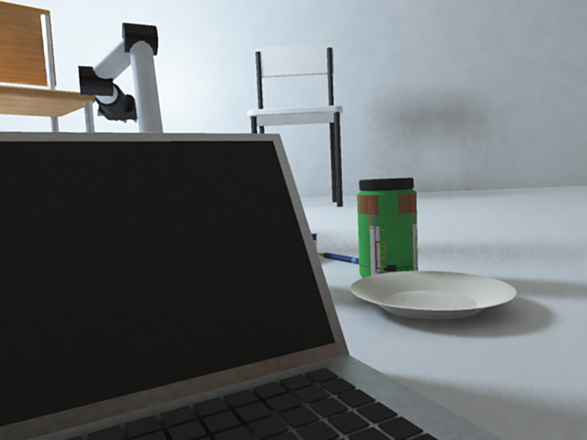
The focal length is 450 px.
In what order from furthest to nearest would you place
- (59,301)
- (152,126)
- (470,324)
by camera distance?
(152,126)
(470,324)
(59,301)

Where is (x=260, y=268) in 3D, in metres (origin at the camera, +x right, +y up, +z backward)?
(-0.024, -0.036, -0.338)

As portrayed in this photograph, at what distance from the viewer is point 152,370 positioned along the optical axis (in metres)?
0.28

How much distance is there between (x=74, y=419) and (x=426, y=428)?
0.624 feet

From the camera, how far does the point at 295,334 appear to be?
32.5cm

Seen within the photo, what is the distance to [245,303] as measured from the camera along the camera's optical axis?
0.32m

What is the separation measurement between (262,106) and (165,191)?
7.173ft

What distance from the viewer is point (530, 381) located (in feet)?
1.00

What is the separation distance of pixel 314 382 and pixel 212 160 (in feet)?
0.61

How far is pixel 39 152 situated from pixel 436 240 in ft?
2.60

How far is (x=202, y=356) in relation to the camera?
0.29 metres

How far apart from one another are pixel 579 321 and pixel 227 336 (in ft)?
1.07

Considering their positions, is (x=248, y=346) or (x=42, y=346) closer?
(x=42, y=346)

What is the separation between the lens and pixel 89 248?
0.29m

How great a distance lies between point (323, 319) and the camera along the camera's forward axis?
0.34 m

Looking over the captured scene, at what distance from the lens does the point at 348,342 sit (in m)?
0.39

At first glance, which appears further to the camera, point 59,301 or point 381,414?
point 59,301

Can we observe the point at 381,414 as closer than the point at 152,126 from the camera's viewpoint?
Yes

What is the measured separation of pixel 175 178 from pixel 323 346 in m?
0.17

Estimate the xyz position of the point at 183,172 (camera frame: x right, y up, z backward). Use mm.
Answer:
(-84, 36, -348)

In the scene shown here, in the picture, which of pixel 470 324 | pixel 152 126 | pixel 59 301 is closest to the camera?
pixel 59 301

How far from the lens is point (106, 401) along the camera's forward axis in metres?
0.26

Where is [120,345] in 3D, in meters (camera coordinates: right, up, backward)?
(-0.105, -0.076, -0.277)
